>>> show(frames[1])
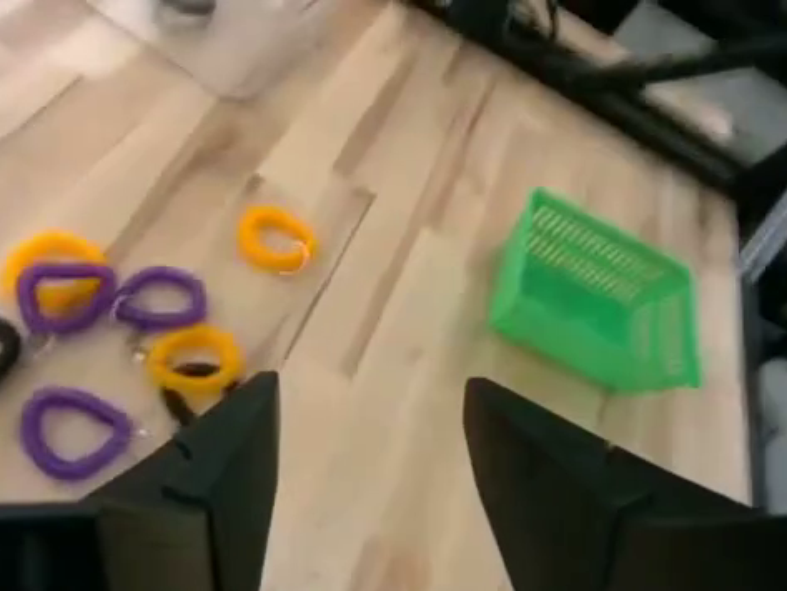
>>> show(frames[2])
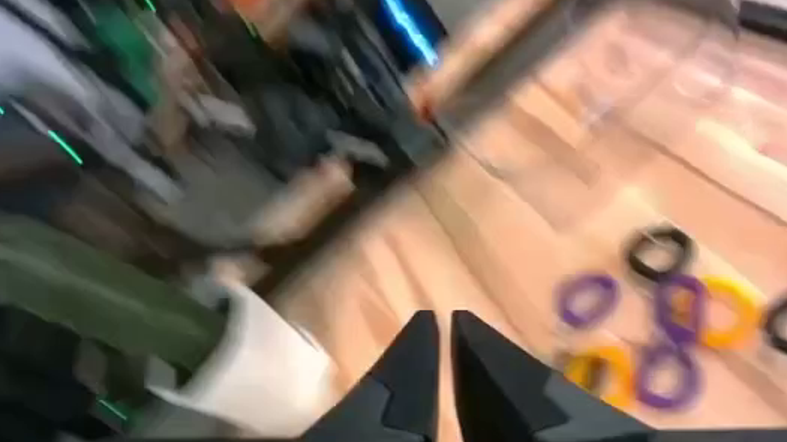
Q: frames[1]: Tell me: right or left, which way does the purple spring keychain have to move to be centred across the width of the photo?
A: right
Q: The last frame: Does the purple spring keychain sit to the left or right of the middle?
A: right
